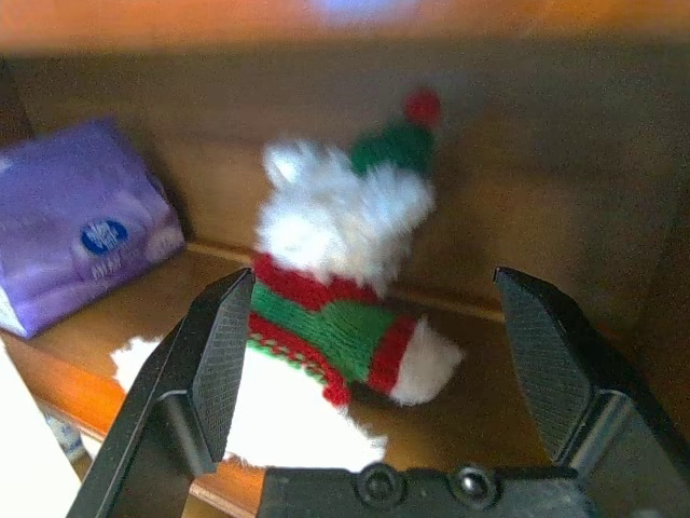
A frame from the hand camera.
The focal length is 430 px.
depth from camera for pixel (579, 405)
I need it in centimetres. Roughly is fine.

About 7 cm from the camera.

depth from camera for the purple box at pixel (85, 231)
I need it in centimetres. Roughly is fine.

About 29 cm from the camera.

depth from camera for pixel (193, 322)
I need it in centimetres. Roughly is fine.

About 8 cm from the camera.

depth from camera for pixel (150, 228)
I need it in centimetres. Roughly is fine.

About 33 cm from the camera.

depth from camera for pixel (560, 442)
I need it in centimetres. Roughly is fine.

About 8 cm from the camera.

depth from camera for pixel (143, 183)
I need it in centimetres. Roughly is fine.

About 32 cm from the camera.

